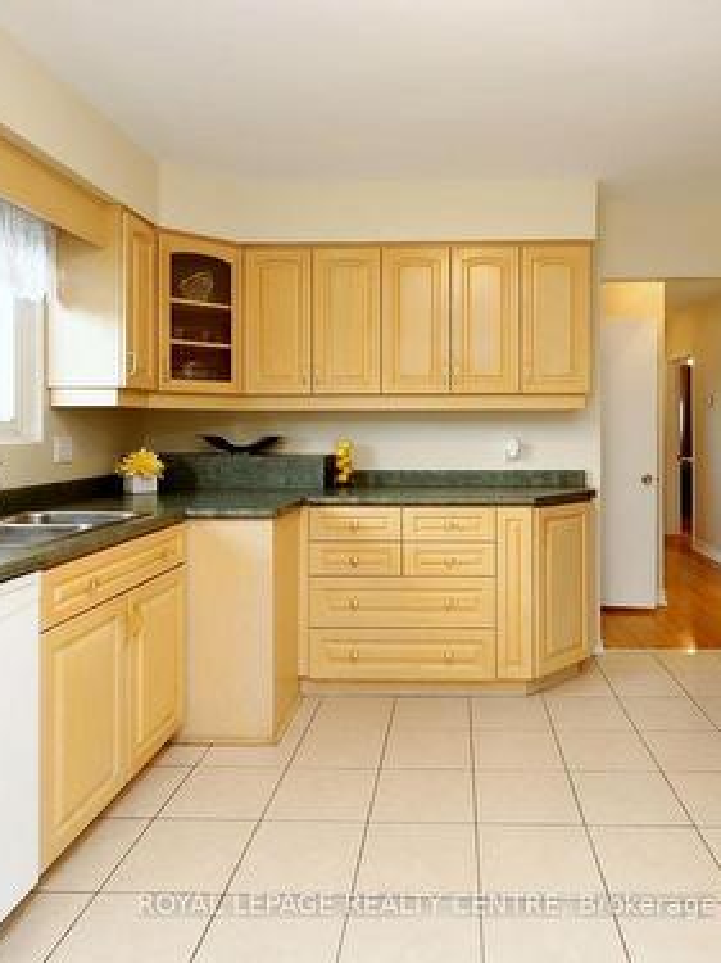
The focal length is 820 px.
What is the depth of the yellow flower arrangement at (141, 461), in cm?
373.6
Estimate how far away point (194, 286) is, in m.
3.830
